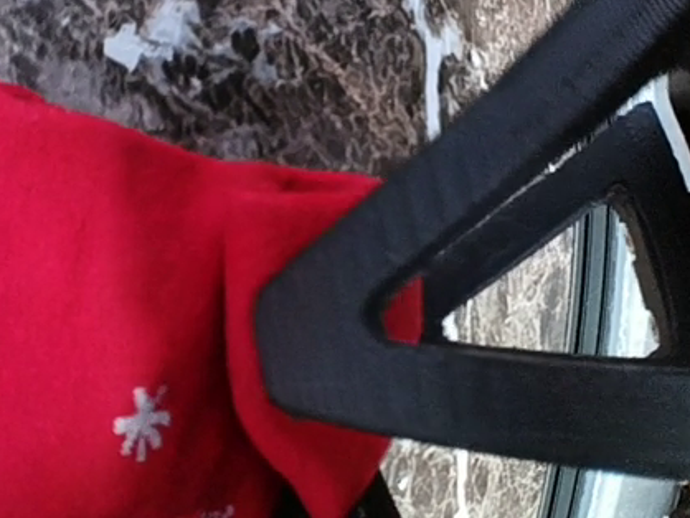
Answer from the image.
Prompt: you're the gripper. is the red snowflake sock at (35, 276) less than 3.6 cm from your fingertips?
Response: No

